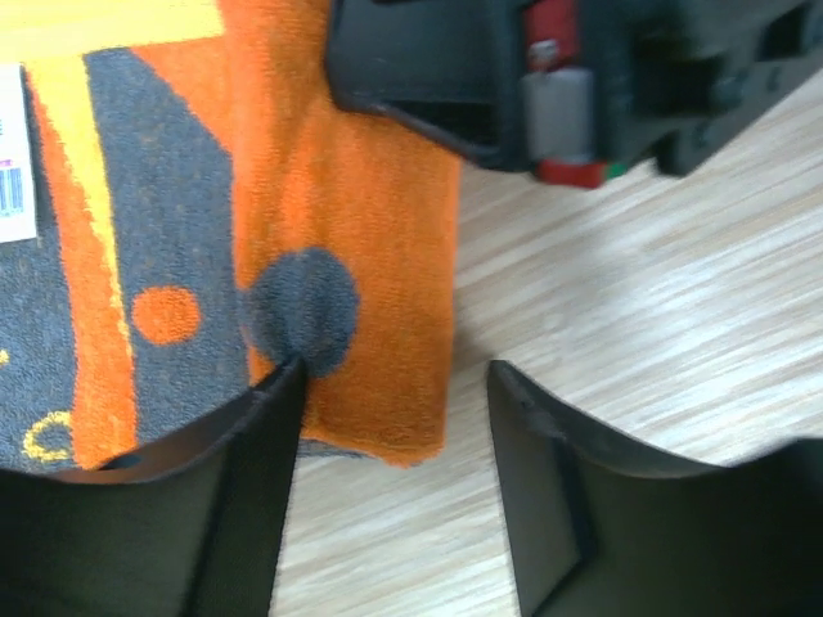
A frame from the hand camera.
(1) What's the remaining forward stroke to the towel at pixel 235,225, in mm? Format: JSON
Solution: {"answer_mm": 21}
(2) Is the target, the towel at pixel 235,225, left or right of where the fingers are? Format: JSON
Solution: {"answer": "left"}
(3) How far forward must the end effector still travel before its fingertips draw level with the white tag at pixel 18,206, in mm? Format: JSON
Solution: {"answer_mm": 30}
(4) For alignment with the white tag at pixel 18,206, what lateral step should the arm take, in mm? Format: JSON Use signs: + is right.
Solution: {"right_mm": -105}
